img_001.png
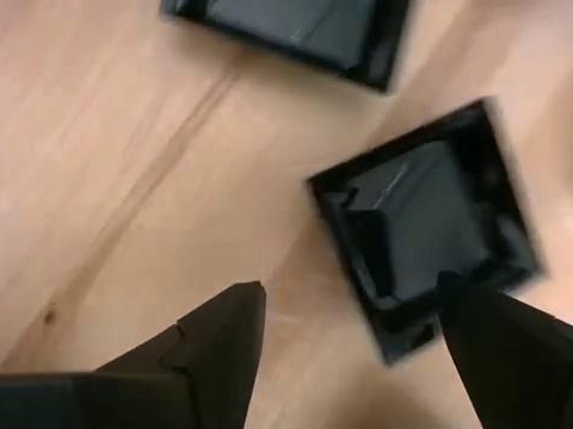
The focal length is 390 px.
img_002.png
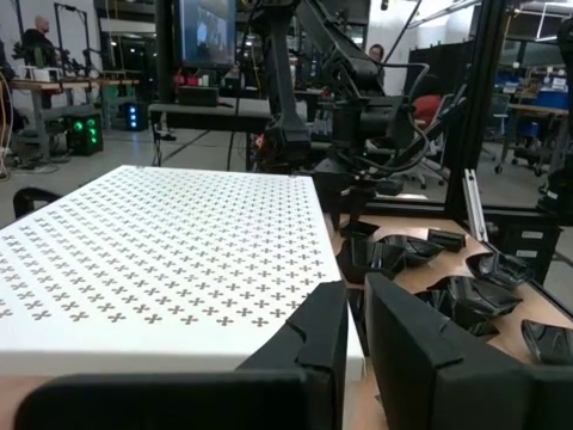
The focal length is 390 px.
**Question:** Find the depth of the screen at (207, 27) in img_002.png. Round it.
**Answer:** 125 centimetres, roughly.

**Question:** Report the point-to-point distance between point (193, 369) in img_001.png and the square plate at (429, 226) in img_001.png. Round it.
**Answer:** Estimated: 9 centimetres.

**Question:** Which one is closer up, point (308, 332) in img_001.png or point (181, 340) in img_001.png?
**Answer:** Point (181, 340) in img_001.png is closer.

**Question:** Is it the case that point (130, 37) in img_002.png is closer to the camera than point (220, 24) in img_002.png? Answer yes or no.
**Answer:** No.

